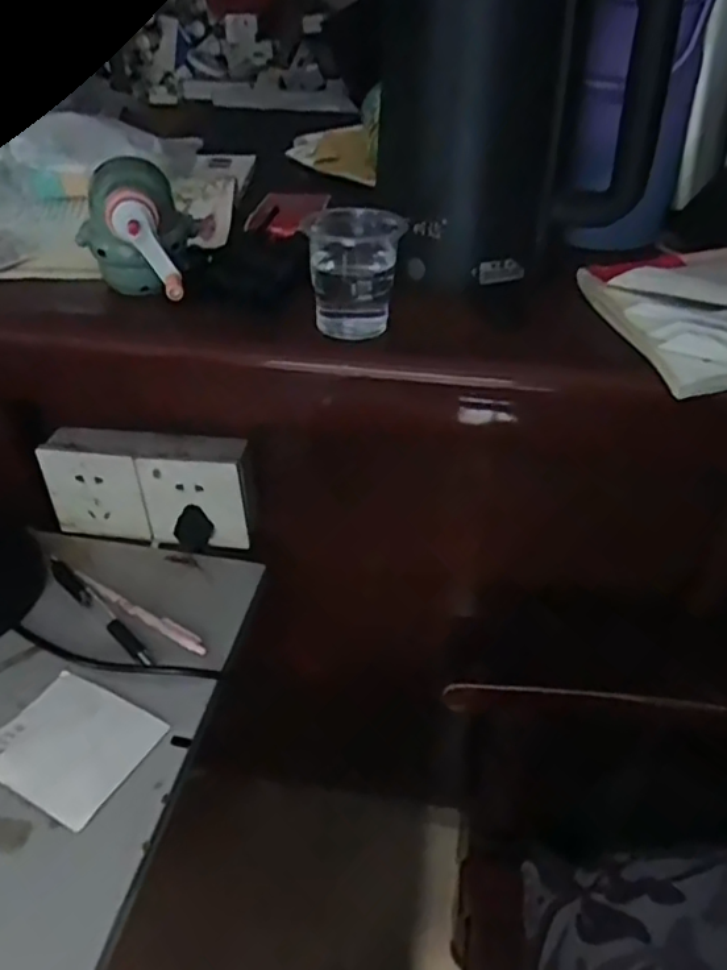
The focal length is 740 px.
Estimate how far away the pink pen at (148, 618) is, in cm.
56.2
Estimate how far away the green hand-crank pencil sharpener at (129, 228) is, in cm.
49.6
